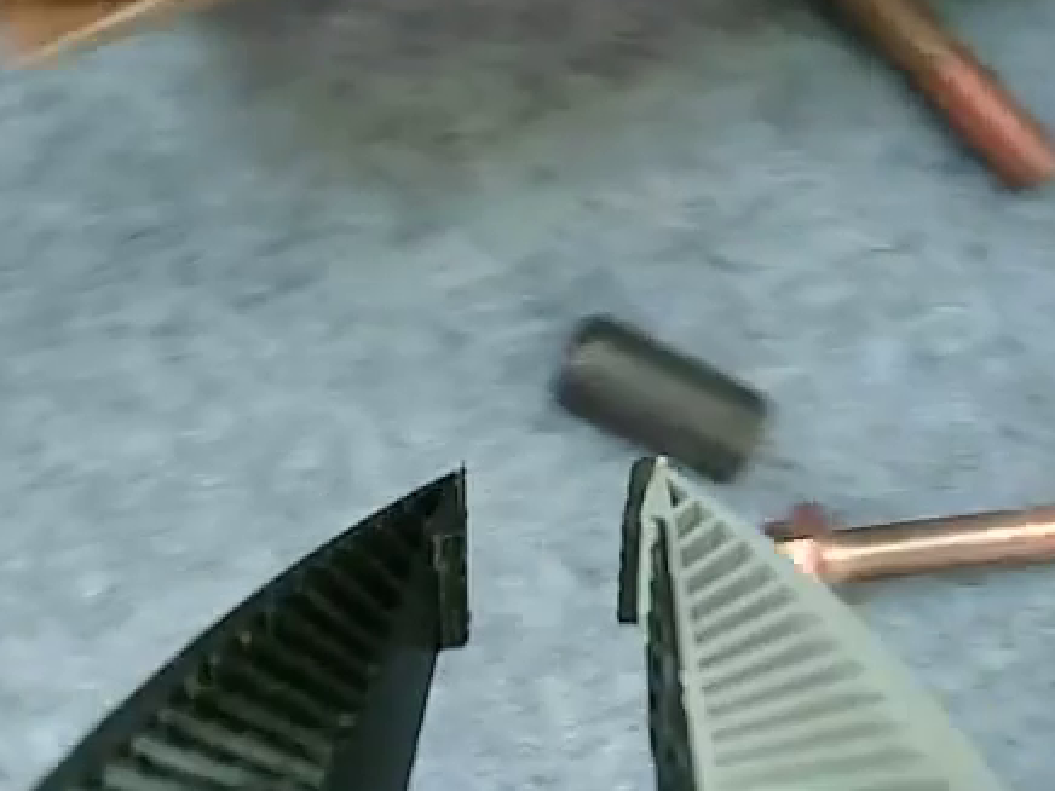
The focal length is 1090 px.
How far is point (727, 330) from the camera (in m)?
0.180
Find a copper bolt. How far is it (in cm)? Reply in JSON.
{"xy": [993, 540], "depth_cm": 18.8}
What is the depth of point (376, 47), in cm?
16.6
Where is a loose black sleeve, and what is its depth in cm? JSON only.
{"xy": [664, 400], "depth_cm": 17.4}
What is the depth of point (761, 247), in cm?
17.5
